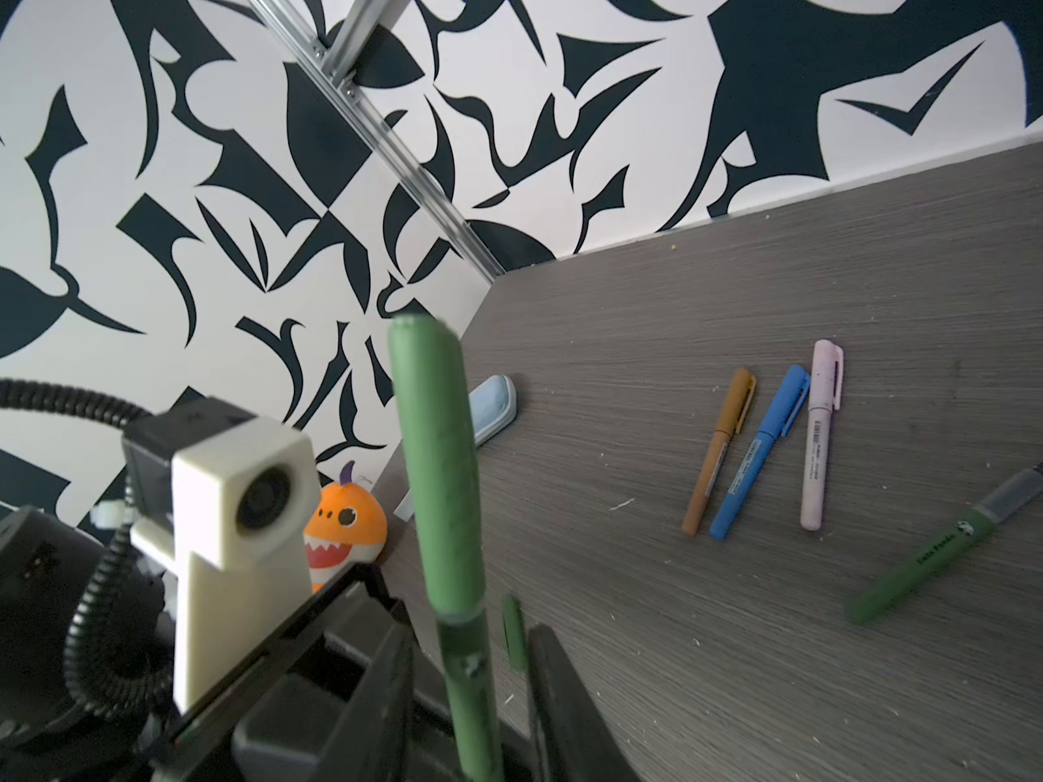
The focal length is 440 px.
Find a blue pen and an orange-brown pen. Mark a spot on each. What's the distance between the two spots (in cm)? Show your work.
Blue pen: at (784, 408), depth ≈ 32.4 cm
Orange-brown pen: at (741, 392), depth ≈ 35.4 cm
Gap across the image ≈ 1.8 cm
Depth gap = 35.4 - 32.4 = 3.0 cm
Total distance = √(gap across the image² + depth gap²) = √(1.8² + 3.0²) = 3.5 cm
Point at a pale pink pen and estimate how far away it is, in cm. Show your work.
Location: (828, 354)
Edge pixels: (809, 530), (830, 341)
Span in pixels = √((830 - 809)² + (530 - 341)²) = 190 px
Real span ≈ 13.5 cm
Distance from the camera = focal length × real span / span in pixels = 440 × 13.5 / 190 = 31.3 cm
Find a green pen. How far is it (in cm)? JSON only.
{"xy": [880, 595], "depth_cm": 23.7}
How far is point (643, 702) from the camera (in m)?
0.291
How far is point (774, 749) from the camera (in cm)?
23.6
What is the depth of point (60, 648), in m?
0.151
